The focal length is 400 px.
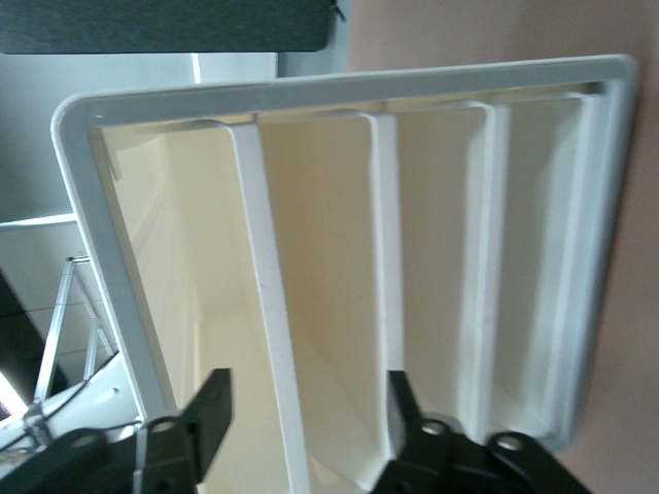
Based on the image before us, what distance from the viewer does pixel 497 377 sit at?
32.3cm

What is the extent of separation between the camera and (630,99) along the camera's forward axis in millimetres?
226

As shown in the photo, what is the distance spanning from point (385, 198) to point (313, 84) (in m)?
0.065

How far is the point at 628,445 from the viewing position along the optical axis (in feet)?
0.884

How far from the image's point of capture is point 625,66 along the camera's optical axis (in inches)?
8.53

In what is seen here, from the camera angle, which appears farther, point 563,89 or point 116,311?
point 563,89

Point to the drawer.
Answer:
(176, 268)

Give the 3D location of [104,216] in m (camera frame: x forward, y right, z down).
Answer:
(0.157, -0.091, -0.014)

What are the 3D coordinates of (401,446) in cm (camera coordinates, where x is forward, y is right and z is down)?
(12.0, 2.1, 5.9)

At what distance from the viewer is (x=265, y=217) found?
178 millimetres

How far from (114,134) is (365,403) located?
0.212 meters

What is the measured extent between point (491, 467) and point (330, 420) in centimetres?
18.3

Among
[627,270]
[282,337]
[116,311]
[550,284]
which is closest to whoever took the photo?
[116,311]

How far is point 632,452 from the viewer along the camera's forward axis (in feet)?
0.876

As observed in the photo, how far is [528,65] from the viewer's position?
0.197m

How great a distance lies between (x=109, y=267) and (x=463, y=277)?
0.205 meters

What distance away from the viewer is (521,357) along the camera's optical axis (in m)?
0.314

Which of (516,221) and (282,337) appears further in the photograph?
(516,221)
